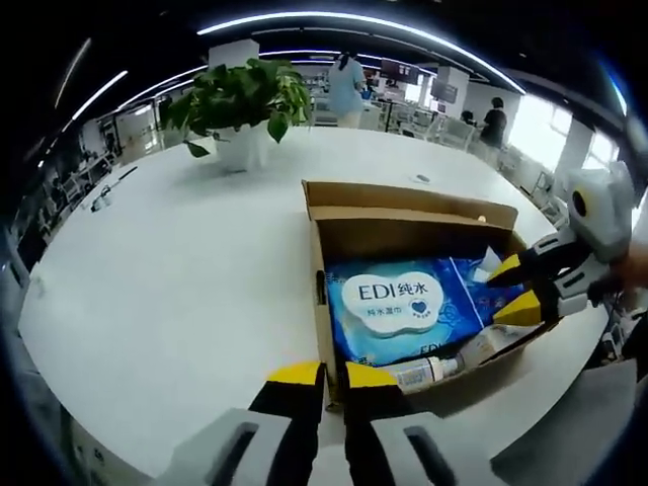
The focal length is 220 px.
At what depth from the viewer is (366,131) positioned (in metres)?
0.883

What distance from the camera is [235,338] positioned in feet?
0.656

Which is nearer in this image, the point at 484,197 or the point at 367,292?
the point at 367,292

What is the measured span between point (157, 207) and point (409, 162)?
28.88 inches

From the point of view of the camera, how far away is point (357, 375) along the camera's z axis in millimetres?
91

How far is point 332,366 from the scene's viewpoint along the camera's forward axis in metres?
0.110

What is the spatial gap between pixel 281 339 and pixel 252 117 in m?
0.435

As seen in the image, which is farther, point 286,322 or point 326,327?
point 286,322

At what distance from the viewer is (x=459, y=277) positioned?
0.701 feet

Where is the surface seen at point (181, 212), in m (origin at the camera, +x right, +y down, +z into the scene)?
(-0.314, -0.107, 0.349)

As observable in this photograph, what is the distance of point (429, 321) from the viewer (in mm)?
187

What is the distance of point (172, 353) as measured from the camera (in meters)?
0.173

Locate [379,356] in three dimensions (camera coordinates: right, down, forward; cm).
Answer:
(3.9, 8.1, 17.1)

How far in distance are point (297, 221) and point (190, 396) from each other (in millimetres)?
293

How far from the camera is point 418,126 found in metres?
3.639

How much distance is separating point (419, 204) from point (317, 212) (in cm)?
19.4

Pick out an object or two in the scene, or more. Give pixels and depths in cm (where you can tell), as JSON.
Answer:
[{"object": "open cardboard shoe box", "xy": [405, 219]}, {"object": "round white table", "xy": [181, 274], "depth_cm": 24.7}]

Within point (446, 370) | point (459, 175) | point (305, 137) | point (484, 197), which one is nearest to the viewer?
point (446, 370)
